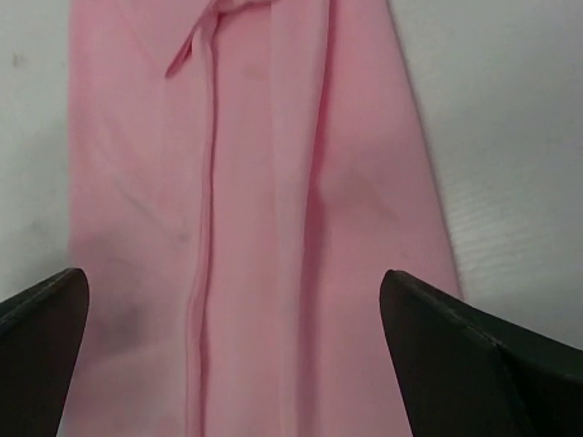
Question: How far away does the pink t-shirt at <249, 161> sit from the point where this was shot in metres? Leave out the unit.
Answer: 0.281

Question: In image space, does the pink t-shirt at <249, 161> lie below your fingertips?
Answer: no

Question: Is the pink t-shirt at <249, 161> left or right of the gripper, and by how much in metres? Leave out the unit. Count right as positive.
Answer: 0.012

